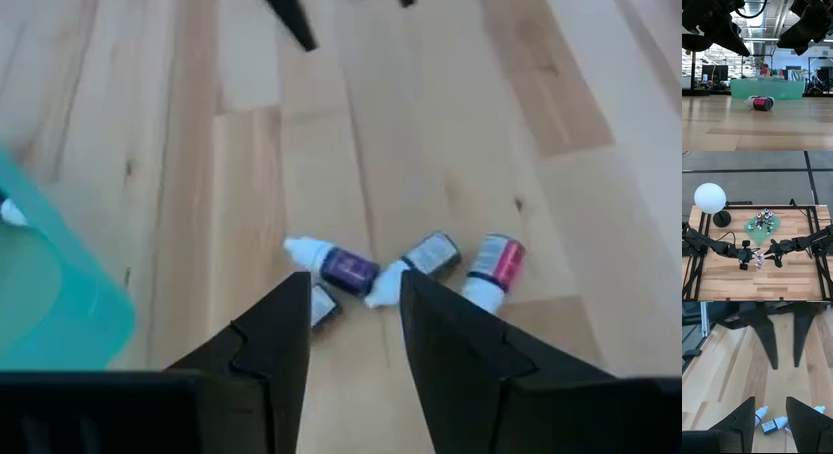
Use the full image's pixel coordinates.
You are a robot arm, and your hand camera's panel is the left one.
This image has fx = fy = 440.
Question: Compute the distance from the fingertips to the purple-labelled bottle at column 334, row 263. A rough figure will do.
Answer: Approximately 96 mm.

